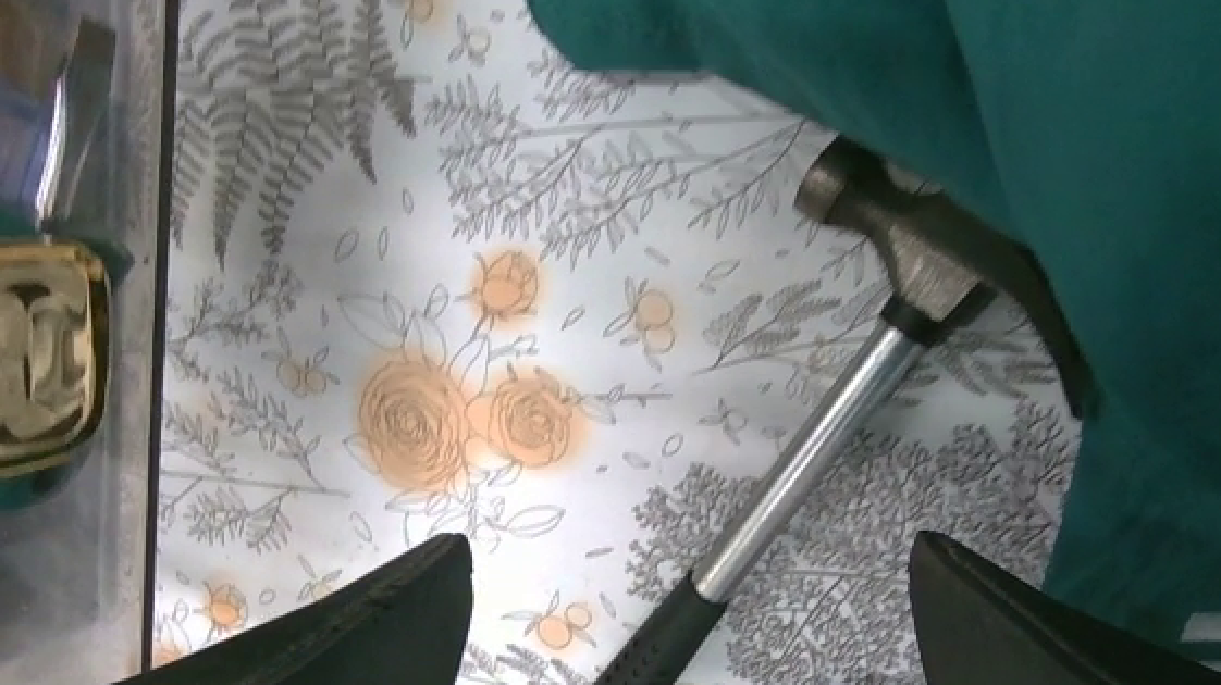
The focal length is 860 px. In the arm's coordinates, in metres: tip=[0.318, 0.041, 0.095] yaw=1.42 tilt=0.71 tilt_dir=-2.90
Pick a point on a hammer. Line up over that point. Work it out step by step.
Hammer: pixel (741, 564)
Going straight down, the gripper lands at: (783, 460)
Offset right in the image ≈ -0.011 m
Offset up in the image ≈ -0.029 m
Image right, in the arm's axes = (cos(yaw), sin(yaw)) = (cos(1.42), sin(1.42)) = (0.150, 0.989)
Image up, in the arm's axes = (-sin(yaw), cos(yaw)) = (-0.989, 0.150)
Move = offset right × image right + offset up × image up = -0.011 × (0.150, 0.989) + (-0.029) × (-0.989, 0.150) = (0.027, -0.015) m
New position = tip + move = (0.318, 0.041) + (0.027, -0.015) = (0.345, 0.026) m
Distance to move = √(0.027² + (-0.015)²) = 0.031 m
Lined up before the move (within 0.02 m)? 0.031 ≥ 0.02, so no
